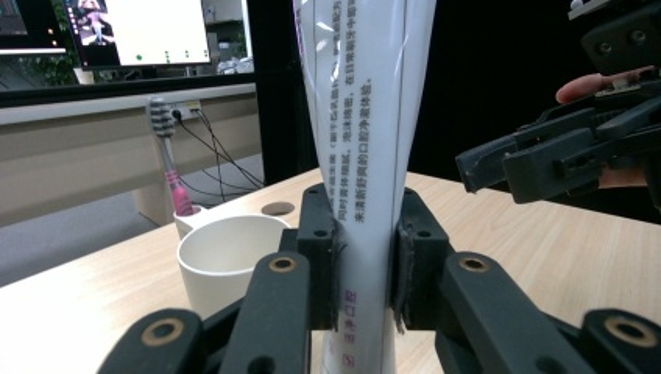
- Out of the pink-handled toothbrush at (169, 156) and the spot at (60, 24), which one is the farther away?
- The spot at (60, 24)
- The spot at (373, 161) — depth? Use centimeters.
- 6.6 centimetres
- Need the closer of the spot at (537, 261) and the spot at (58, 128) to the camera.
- The spot at (537, 261)
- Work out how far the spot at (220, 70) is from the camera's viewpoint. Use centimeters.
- 159.7 centimetres
